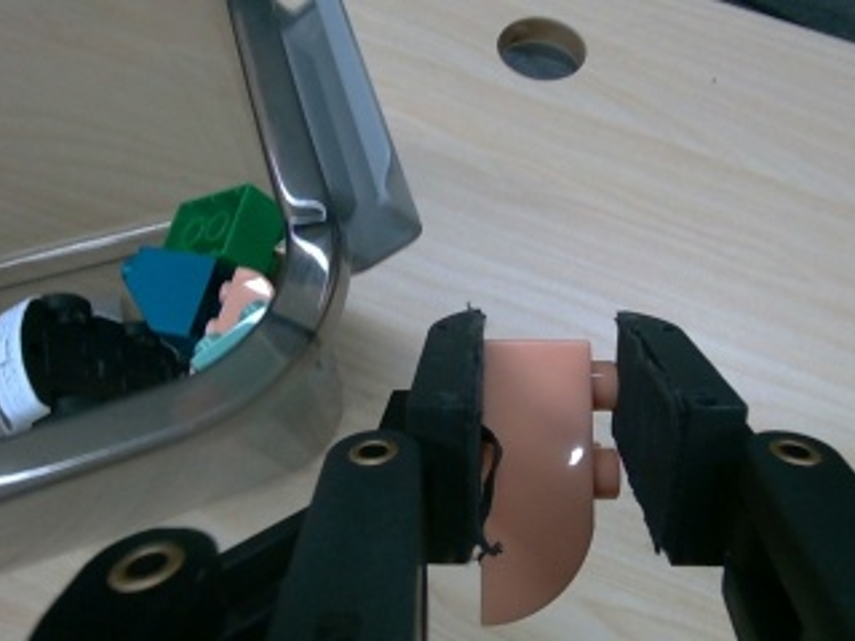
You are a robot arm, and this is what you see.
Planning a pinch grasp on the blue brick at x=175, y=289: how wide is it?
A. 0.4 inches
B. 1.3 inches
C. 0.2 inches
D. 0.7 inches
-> B. 1.3 inches
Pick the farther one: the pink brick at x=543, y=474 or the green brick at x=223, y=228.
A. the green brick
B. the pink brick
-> A. the green brick
